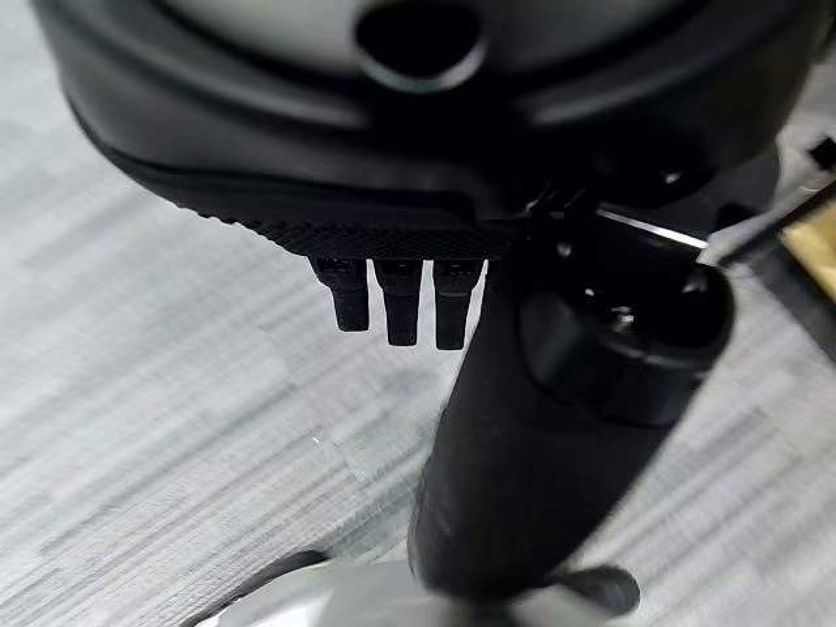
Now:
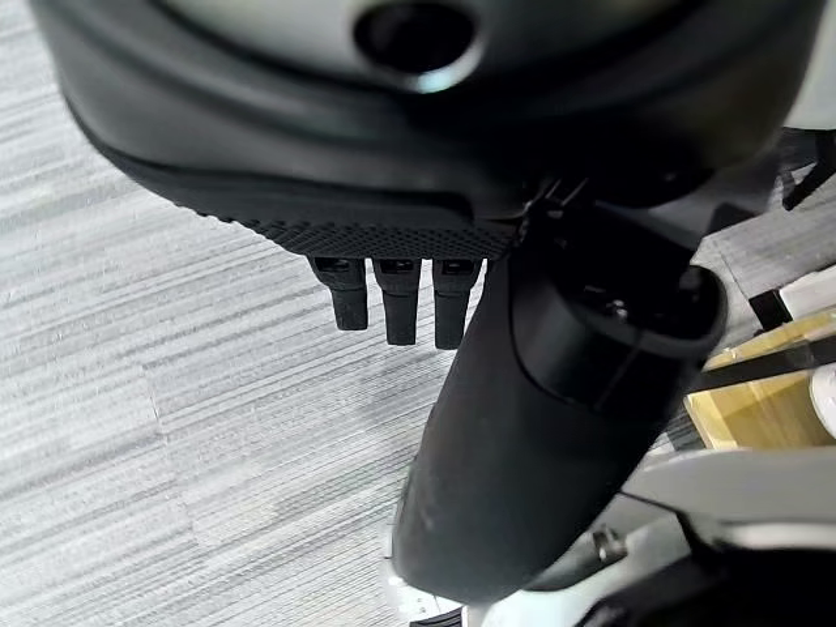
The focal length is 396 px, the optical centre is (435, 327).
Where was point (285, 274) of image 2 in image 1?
hidden
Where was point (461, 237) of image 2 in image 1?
on the gripper
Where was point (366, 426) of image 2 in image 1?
hidden
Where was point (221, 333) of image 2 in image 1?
hidden
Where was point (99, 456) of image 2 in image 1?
[246, 418]
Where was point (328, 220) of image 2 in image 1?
on the gripper
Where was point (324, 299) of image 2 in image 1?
hidden
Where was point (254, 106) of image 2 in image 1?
on the gripper
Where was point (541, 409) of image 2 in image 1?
on the gripper
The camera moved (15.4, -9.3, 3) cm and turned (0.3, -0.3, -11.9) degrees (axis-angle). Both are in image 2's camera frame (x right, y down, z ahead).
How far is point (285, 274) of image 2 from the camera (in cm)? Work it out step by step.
Same point in image 1: hidden, so can't triangulate
Depth by eye ≈ 56.4 cm
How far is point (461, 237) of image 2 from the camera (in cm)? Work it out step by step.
Same point in image 1: it moves with the camera, so can't triangulate
Depth by eye ≈ 6.7 cm
